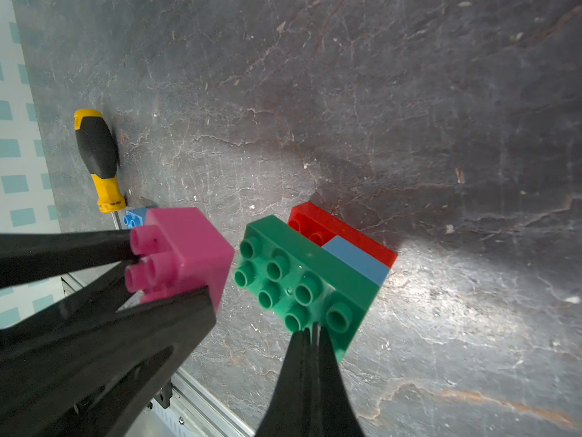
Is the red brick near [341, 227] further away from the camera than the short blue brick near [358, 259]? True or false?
true
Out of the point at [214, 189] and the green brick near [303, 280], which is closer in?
the green brick near [303, 280]
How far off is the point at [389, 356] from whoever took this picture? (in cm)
15.2 centimeters
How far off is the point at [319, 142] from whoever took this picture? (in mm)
149 millimeters
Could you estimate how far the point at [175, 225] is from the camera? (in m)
0.096 meters
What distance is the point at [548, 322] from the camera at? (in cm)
10.3 centimeters
